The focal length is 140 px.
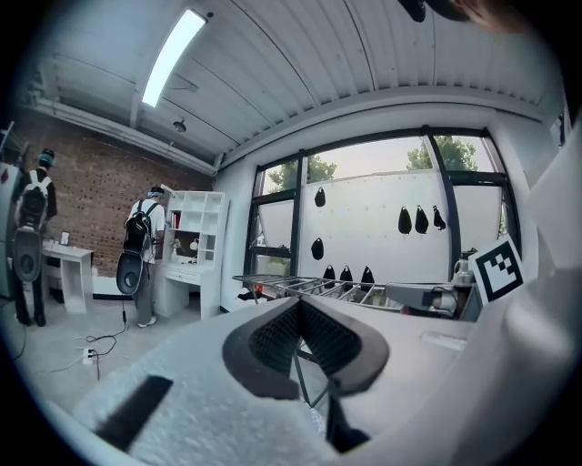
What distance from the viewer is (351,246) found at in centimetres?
141.3

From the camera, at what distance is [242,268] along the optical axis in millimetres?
2085

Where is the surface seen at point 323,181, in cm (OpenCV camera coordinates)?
(36.4, -63.2, 171.5)

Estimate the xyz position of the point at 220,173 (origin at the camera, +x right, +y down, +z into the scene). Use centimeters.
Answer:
(-162.1, -123.2, 264.9)

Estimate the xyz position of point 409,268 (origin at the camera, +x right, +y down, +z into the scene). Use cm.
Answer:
(109.6, 36.5, 107.2)

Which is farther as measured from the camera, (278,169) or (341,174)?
(278,169)

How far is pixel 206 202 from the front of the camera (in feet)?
6.225

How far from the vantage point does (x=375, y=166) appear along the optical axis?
1400mm

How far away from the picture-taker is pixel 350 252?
1408mm

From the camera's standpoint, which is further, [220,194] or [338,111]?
[220,194]

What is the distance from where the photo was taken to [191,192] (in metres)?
1.877

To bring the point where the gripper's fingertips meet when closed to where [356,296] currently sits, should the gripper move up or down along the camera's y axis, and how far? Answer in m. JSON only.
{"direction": "down", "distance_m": 0.520}

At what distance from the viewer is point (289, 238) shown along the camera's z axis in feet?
6.200

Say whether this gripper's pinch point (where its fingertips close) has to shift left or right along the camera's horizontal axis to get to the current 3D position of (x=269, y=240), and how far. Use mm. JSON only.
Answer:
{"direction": "left", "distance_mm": 403}

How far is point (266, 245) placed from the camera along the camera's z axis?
6.897ft

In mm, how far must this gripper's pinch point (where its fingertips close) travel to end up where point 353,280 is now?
1450

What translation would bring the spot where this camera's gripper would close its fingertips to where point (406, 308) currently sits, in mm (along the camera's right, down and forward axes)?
(166, 71, 54)

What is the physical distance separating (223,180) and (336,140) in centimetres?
219.6

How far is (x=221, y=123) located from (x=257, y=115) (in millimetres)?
610

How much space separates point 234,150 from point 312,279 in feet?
8.535

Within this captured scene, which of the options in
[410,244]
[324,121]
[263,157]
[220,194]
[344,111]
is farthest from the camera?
[263,157]

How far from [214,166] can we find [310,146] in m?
1.931

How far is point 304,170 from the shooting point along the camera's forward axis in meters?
1.844

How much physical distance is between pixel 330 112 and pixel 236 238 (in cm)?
214.1

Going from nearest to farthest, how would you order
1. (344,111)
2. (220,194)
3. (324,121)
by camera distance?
(344,111), (324,121), (220,194)

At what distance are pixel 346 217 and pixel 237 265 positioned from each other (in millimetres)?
1709

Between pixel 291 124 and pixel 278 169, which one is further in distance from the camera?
pixel 278 169
